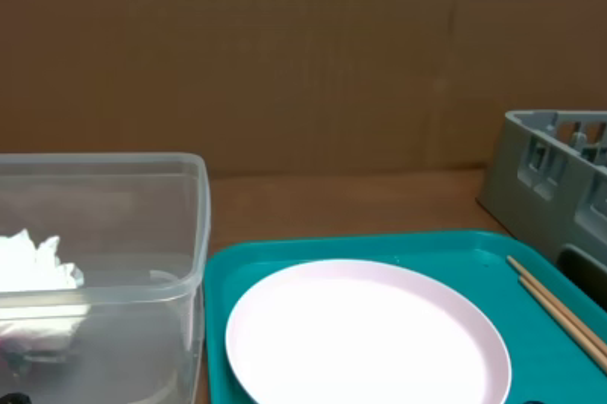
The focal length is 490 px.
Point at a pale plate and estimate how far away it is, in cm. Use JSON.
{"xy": [371, 360], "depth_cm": 33.7}
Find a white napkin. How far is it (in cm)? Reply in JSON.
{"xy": [3, 266], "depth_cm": 32.7}
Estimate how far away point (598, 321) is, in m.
0.373
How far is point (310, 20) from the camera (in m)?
0.539
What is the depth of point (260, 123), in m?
0.589
